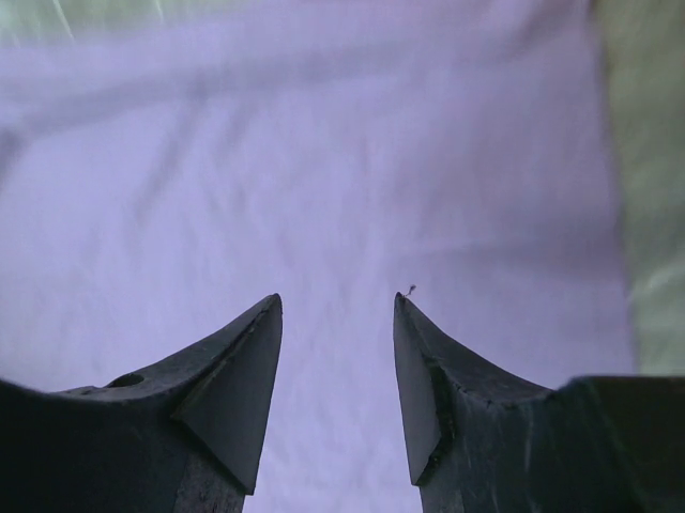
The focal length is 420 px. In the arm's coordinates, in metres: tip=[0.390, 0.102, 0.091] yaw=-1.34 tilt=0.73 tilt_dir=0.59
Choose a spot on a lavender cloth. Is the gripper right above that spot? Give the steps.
Lavender cloth: at (334, 155)
Spot straight below the gripper: (386, 261)
Offset right in the picture ~ -0.026 m
Offset up in the picture ~ 0.054 m
Picture right, in the arm's axes = (cos(yaw), sin(yaw)) = (cos(-1.34), sin(-1.34)) = (0.229, -0.973)
Picture up, in the arm's axes = (-sin(yaw), cos(yaw)) = (0.973, 0.229)
Move = offset right * picture right + offset up * picture up = -0.026 * (0.229, -0.973) + 0.054 * (0.973, 0.229) = (0.047, 0.038) m
Goal = tip + move = (0.390, 0.102) + (0.047, 0.038) = (0.437, 0.140) m
Length of the move = sqrt(0.047**2 + 0.038**2) = 0.060 m
Lined up (within 0.02 m)? 0.060 >= 0.02, so no
